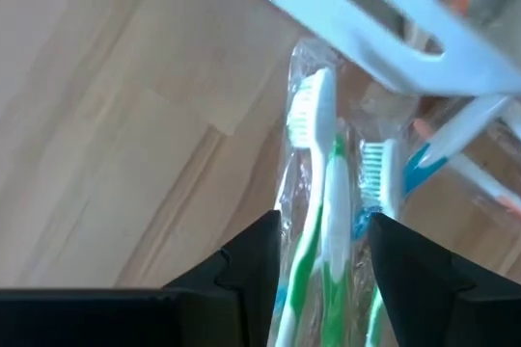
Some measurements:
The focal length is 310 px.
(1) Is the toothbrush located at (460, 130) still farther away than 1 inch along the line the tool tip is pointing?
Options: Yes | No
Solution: Yes
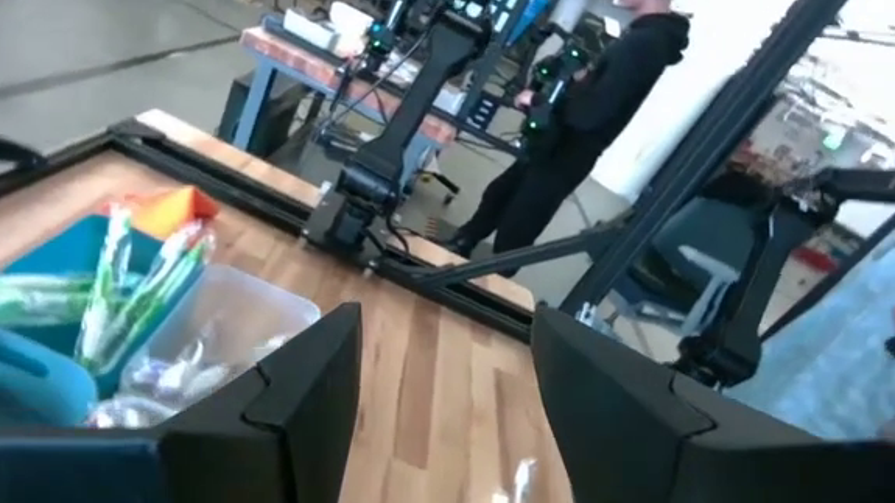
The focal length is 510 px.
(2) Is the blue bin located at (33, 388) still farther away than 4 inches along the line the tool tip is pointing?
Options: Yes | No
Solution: Yes
